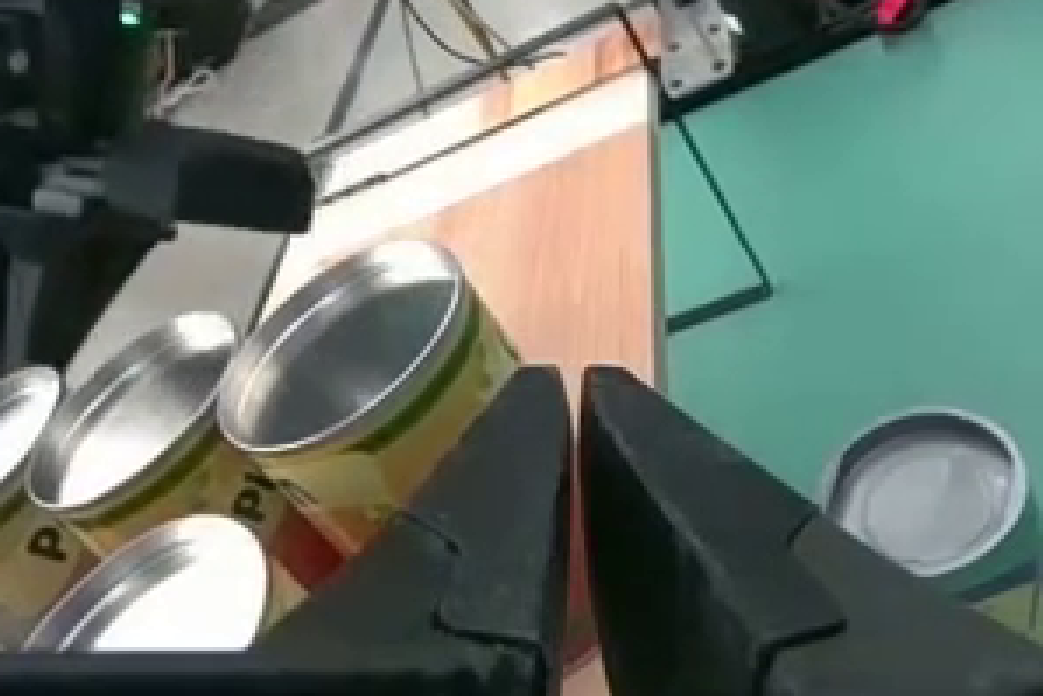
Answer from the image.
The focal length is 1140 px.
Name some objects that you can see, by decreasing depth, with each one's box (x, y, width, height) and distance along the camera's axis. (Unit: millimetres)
1. metal tin can: [24, 315, 319, 273], 283 mm
2. metal tin can: [220, 241, 298, 312], 249 mm
3. metal tin can: [24, 514, 280, 137], 222 mm

